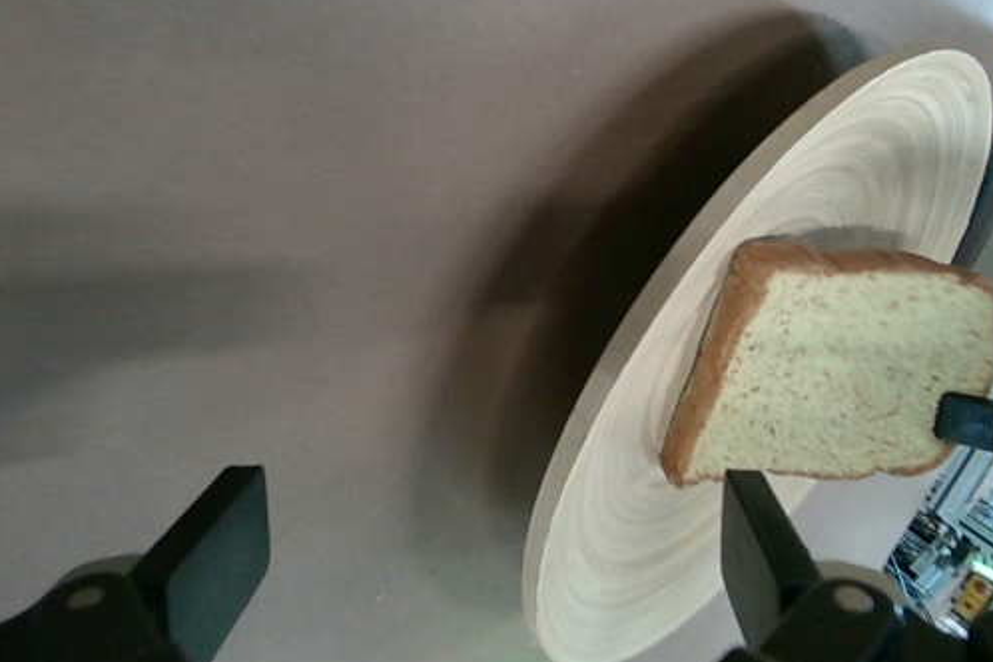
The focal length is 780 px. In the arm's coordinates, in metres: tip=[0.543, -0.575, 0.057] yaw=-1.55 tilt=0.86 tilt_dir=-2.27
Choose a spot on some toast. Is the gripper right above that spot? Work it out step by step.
Toast: at (838, 363)
Going straight down, the gripper lands at: (344, 356)
Error right in the image ≈ 0.188 m
Error up in the image ≈ -0.093 m
Image right, in the arm's axes = (cos(yaw), sin(yaw)) = (cos(-1.55), sin(-1.55)) = (0.021, -1.000)
Image up, in the arm's axes = (-sin(yaw), cos(yaw)) = (1.000, 0.021)
Move = error right * image right + error up * image up = 0.188 * (0.021, -1.000) + (-0.093) * (1.000, 0.021) = (-0.089, -0.190) m
New position = tip + move = (0.543, -0.575) + (-0.089, -0.190) = (0.454, -0.765) m
Length of the move = sqrt((-0.089)^2 + (-0.190)^2) = 0.210 m
Lined up (within 0.02 m)? 0.210 >= 0.02, so no
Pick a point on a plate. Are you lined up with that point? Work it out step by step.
Plate: at (696, 573)
Going straight down, the gripper lands at: (344, 356)
Error right in the image ≈ 0.140 m
Error up in the image ≈ -0.224 m
Image right, in the arm's axes = (cos(yaw), sin(yaw)) = (cos(-1.55), sin(-1.55)) = (0.021, -1.000)
Image up, in the arm's axes = (-sin(yaw), cos(yaw)) = (1.000, 0.021)
Move = error right * image right + error up * image up = 0.140 * (0.021, -1.000) + (-0.224) * (1.000, 0.021) = (-0.221, -0.145) m
New position = tip + move = (0.543, -0.575) + (-0.221, -0.145) = (0.322, -0.720) m
Length of the move = sqrt((-0.221)^2 + (-0.145)^2) = 0.264 m
Lined up (within 0.02 m)? 0.264 >= 0.02, so no
